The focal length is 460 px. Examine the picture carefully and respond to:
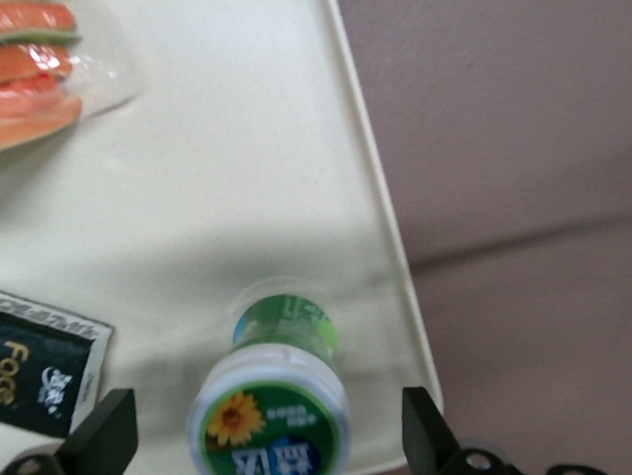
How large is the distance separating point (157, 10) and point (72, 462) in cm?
18.4

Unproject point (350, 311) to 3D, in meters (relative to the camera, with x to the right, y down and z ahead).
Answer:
(0.017, 0.037, 0.225)

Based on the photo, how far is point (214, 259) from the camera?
0.725 feet

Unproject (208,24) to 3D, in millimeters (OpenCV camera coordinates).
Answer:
(-48, -96, 202)

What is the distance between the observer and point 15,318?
0.201 metres

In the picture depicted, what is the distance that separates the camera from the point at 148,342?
0.228 m

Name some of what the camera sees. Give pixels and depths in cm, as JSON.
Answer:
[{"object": "green gum", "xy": [270, 423], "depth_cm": 14.4}, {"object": "tray", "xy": [251, 178], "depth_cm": 21.4}]

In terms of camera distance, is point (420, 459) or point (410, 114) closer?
point (420, 459)

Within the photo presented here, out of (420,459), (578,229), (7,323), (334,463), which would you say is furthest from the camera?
(578,229)

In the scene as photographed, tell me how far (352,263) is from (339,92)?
0.080 meters

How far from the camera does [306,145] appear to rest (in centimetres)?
21.1

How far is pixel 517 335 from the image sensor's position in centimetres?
23.0

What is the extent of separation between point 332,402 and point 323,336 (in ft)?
0.199

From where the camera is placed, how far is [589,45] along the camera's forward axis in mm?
206

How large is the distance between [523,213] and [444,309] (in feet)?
0.195

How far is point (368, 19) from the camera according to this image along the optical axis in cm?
20.4

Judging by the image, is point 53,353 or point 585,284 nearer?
point 53,353

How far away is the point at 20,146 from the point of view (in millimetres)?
211
